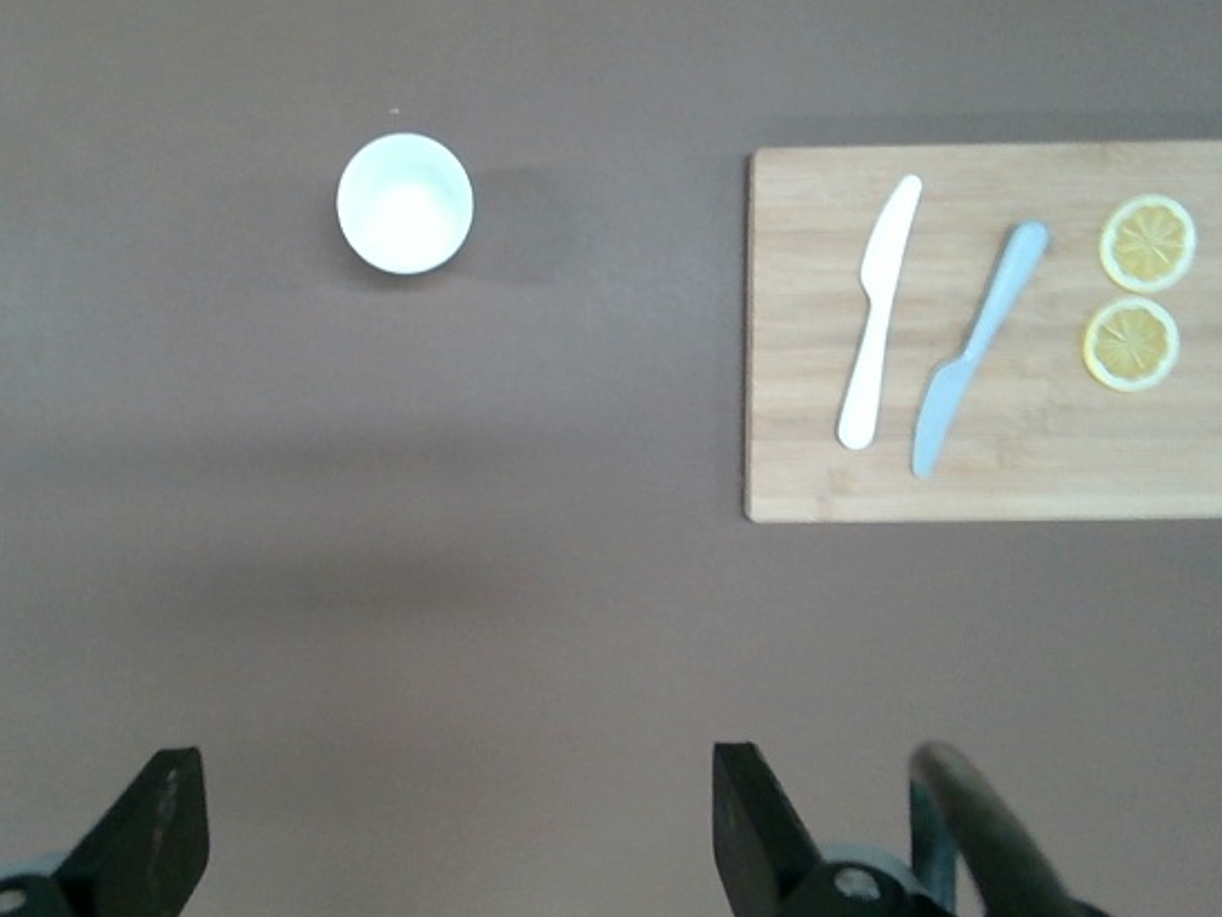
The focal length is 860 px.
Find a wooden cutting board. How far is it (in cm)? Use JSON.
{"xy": [811, 352], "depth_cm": 54.9}
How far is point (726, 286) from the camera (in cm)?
55.9
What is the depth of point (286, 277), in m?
0.568
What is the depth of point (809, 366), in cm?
55.0
